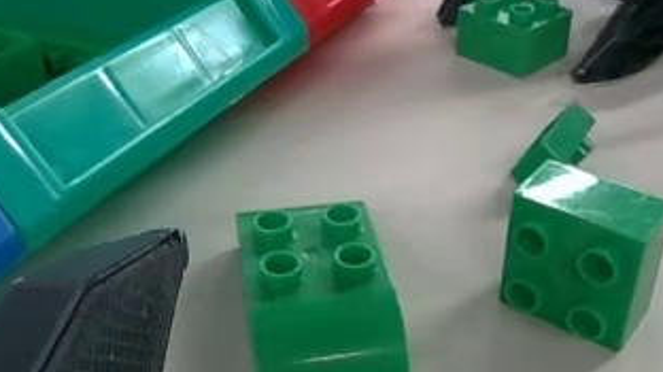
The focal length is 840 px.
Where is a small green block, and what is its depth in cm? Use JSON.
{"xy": [513, 32], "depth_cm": 30.2}
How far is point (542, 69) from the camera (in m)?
0.313
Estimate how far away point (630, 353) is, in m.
0.191
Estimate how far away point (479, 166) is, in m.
0.253
